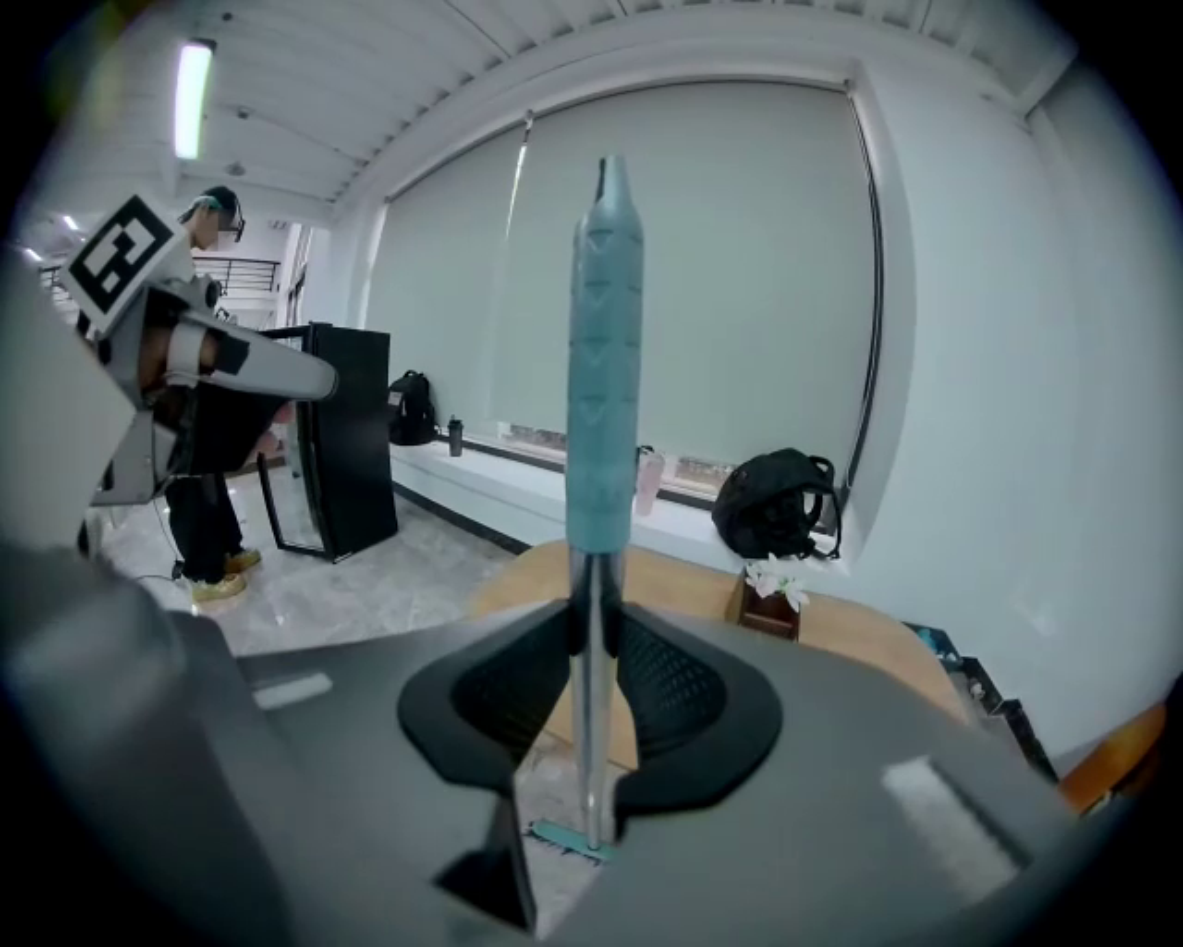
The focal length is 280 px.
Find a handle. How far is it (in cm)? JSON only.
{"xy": [610, 241], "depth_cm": 7.0}
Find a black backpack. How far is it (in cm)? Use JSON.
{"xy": [413, 413], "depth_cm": 160.4}
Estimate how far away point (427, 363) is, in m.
1.648
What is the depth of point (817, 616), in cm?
47.6
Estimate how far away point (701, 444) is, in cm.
106.9
